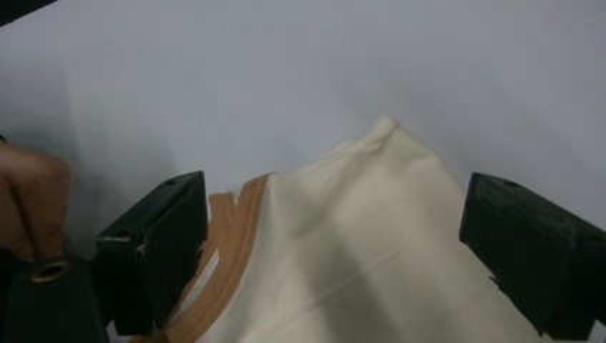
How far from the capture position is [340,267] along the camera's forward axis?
0.14 m

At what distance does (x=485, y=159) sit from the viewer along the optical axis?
0.486 ft

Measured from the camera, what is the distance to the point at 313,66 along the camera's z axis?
0.19 meters

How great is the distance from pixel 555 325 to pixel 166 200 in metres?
0.09

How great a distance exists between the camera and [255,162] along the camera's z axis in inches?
6.72

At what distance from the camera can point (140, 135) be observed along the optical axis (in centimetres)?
19.3

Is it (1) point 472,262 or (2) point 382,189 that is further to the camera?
(2) point 382,189

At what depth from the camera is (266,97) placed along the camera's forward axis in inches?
7.41

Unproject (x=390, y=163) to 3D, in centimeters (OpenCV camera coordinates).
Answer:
(4.4, -0.4, 15.6)

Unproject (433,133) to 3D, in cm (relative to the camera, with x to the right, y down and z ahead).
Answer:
(6.7, -1.9, 15.9)

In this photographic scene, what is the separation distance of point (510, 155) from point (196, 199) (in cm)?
14.3

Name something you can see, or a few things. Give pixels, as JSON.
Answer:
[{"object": "tan band", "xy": [232, 236]}]

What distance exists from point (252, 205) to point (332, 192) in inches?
1.59

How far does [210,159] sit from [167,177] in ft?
0.09

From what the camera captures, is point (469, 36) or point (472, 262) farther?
point (469, 36)

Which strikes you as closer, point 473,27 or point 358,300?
point 358,300

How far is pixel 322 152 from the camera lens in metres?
0.17

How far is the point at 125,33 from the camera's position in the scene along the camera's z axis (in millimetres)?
239
